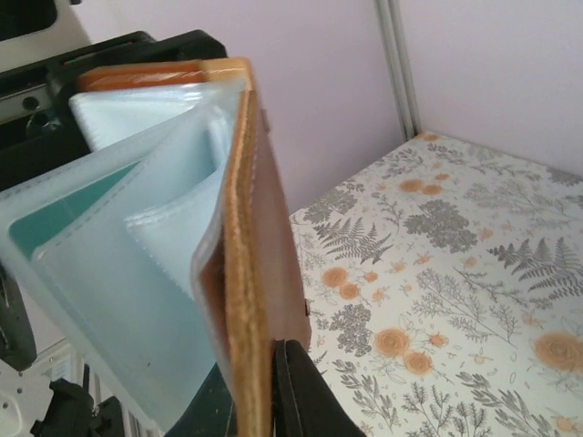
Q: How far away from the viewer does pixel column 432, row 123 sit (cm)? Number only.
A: 83.0
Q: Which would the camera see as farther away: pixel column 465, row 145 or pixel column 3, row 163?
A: pixel column 465, row 145
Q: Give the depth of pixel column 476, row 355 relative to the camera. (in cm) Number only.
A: 45.2
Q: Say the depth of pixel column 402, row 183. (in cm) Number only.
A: 73.9
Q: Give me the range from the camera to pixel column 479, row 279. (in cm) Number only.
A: 52.7
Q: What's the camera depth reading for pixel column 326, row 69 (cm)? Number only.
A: 73.5
